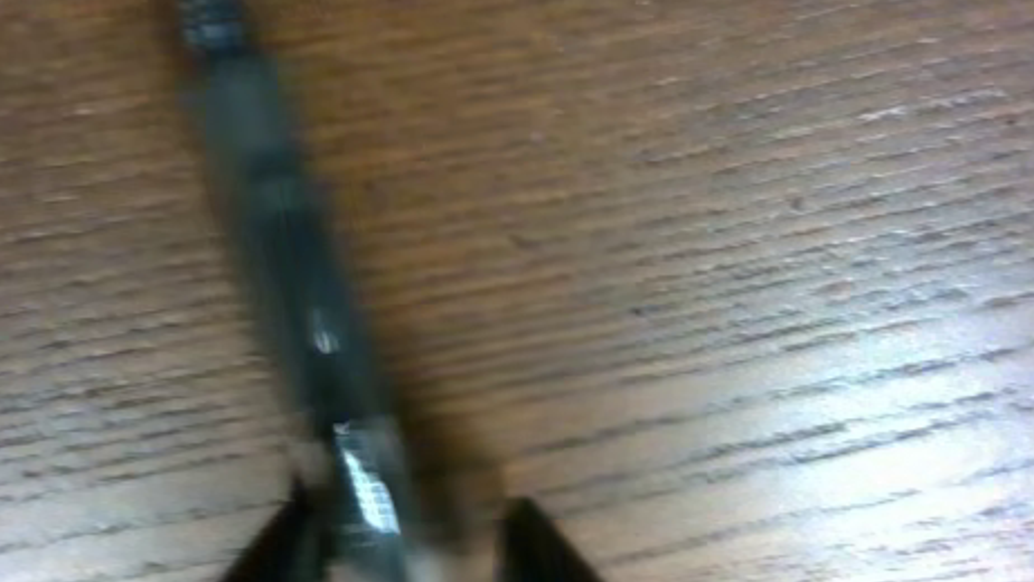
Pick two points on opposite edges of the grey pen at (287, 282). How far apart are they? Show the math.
Actual span ≈ 1.1 cm
Edges: (253, 293), (341, 266)
Span in the image = √((341 - 253)² + (293 - 266)²) = 92 px
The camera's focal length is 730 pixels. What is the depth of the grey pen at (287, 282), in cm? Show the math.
Depth = focal length · actual span / span in the image = 730 · 1.1 / 92 = 8.7 cm
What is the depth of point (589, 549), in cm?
10.0
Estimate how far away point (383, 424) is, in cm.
9.2
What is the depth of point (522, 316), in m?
0.09
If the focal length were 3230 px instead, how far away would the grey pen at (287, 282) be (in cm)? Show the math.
Depth = focal length · actual span / span in the image = 3230 · 1.1 / 92 = 38.6 cm
